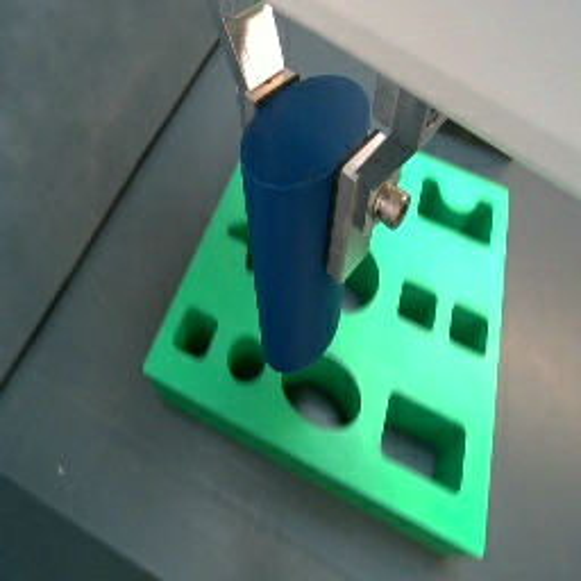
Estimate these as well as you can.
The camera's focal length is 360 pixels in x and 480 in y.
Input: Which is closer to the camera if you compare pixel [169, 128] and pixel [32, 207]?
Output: Pixel [32, 207] is closest.
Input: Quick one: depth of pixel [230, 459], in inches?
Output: Depth: 10.5 inches.
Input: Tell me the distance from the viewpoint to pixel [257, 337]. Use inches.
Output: Looks like 9.9 inches.
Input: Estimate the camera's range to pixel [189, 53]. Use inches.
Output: The depth is 16.6 inches.
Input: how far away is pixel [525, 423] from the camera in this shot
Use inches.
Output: It's 11.2 inches away.
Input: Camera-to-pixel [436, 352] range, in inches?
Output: It's roughly 10.0 inches from the lens.
